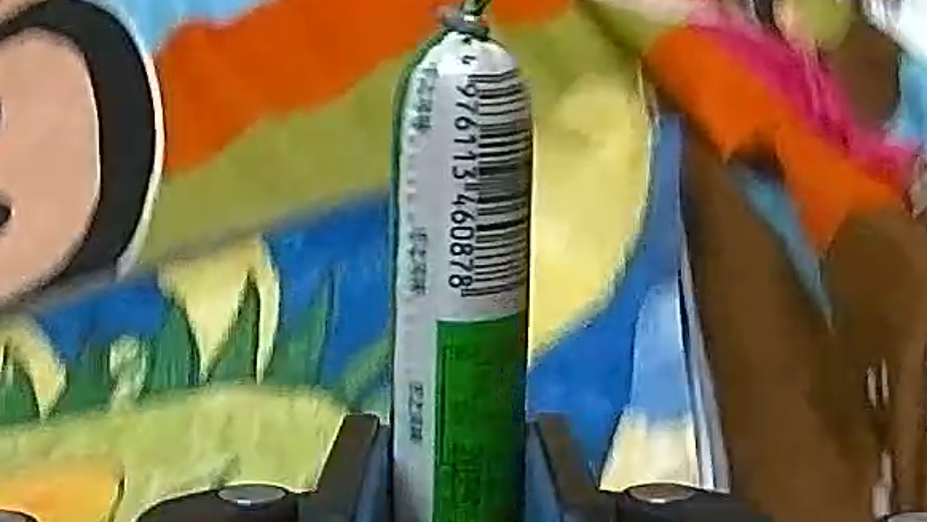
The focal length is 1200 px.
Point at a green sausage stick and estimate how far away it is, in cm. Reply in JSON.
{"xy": [463, 320], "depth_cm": 11.9}
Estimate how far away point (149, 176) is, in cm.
58.9
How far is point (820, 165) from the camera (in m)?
0.337
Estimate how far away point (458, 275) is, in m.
0.118
